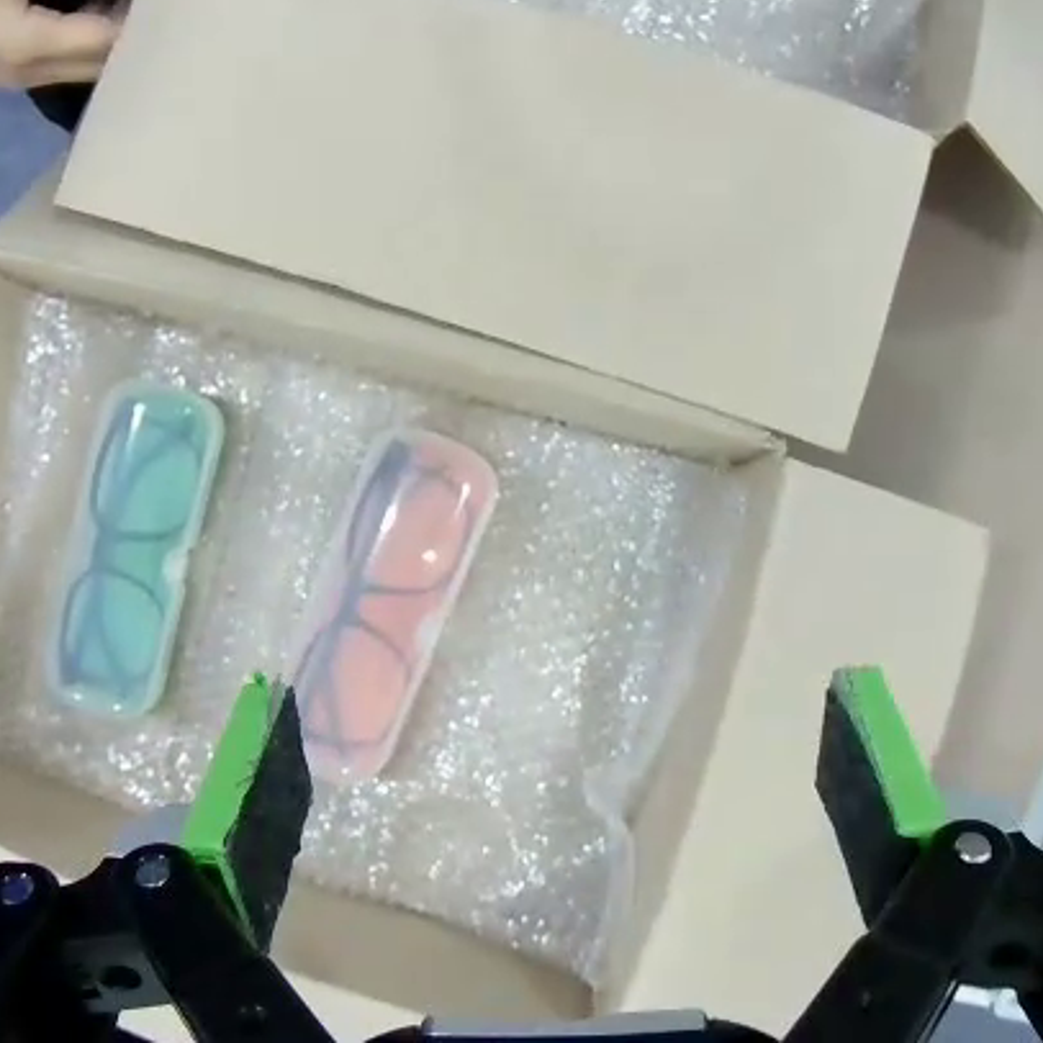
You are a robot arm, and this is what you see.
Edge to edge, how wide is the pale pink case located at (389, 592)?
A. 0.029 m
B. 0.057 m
B
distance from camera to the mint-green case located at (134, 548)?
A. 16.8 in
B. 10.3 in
A
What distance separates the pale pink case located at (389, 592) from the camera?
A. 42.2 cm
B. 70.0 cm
A
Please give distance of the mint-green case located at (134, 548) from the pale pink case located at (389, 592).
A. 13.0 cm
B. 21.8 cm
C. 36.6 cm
A
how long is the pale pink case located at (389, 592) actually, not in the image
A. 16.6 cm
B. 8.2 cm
A
